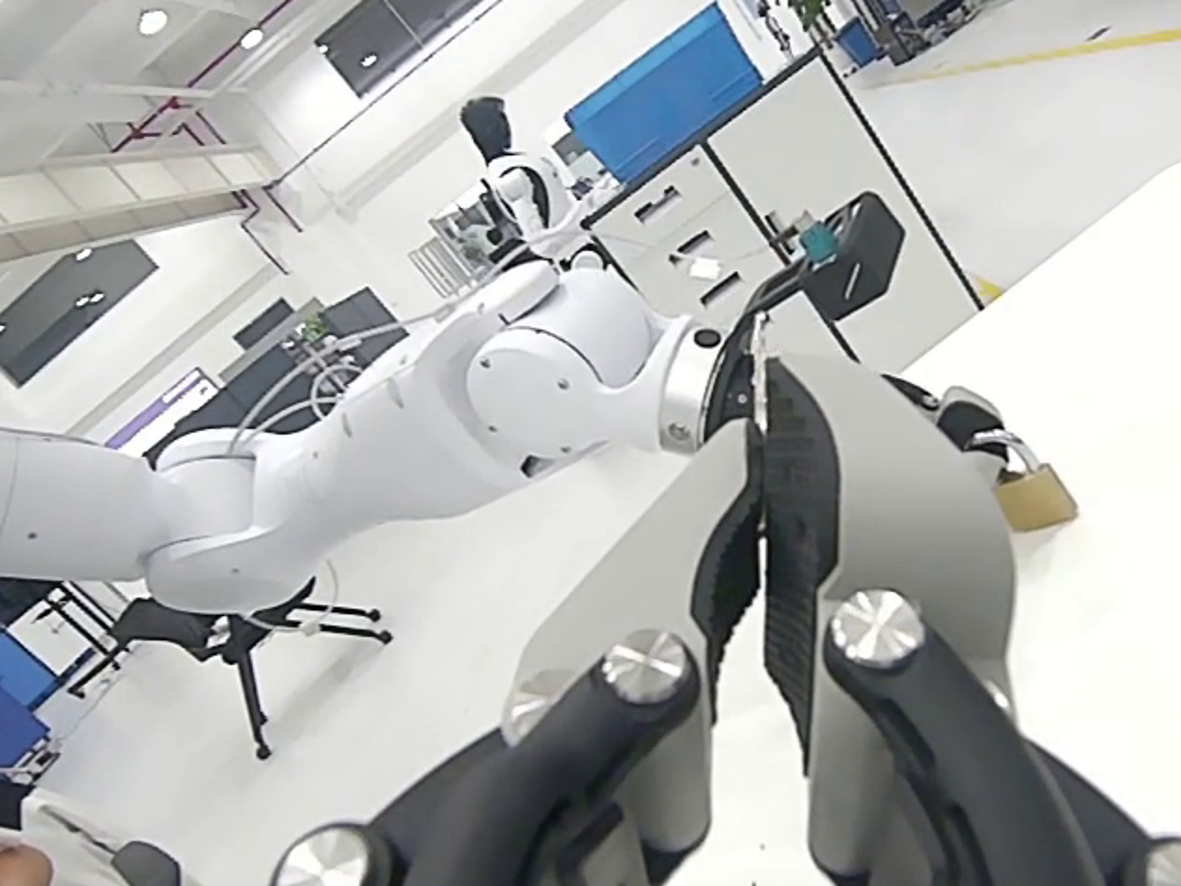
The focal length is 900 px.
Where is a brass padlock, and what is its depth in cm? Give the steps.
Location: (1037, 502)
Endpoints: (1002, 432), (1049, 527)
Size in the image = sqrt((1049 - 1002)^2 + (527 - 432)^2) = 106 px
Real size: about 5.6 cm
Depth = focal length * real size / size in the image = 900 * 5.6 / 106 = 47.5 cm
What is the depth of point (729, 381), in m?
0.483
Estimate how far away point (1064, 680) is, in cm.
38.6
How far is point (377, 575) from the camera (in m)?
4.629
